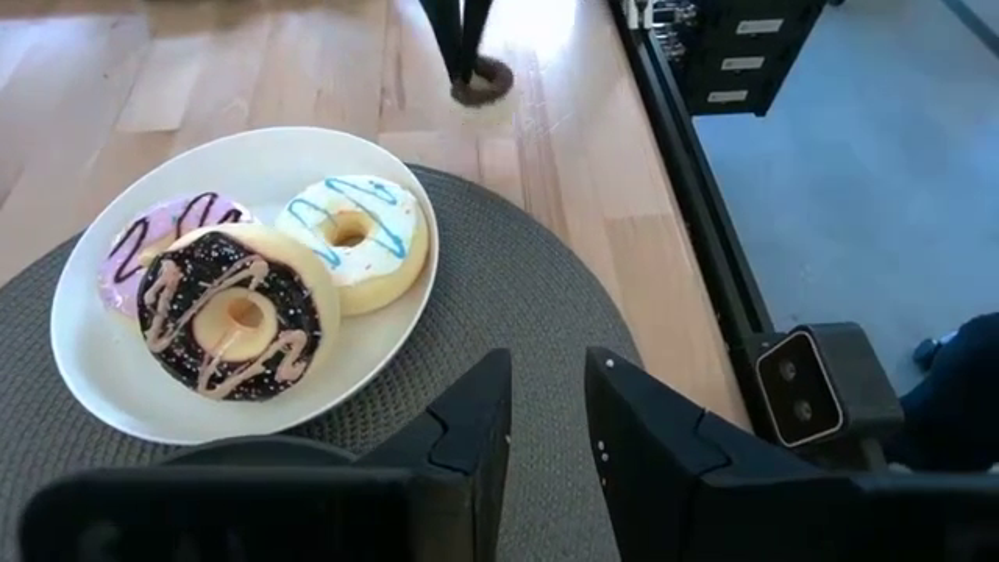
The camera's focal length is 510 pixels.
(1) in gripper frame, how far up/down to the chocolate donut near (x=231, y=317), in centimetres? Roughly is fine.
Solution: down: 3 centimetres
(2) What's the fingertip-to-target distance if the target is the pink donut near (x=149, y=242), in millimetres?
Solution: approx. 252 millimetres
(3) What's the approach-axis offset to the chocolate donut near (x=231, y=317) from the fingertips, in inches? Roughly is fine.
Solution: approx. 4 inches
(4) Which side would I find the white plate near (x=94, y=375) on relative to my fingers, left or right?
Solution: left
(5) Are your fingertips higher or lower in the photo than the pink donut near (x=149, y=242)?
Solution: lower
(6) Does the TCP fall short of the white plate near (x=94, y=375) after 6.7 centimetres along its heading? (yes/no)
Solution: yes
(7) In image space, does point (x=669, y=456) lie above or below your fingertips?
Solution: below
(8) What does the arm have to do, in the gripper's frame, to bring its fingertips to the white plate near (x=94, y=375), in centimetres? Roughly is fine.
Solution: left: 21 centimetres, down: 7 centimetres and forward: 11 centimetres
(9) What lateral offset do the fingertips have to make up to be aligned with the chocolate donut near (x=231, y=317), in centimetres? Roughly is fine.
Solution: left: 13 centimetres
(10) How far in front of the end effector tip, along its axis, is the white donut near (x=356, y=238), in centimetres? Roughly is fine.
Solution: approx. 18 centimetres
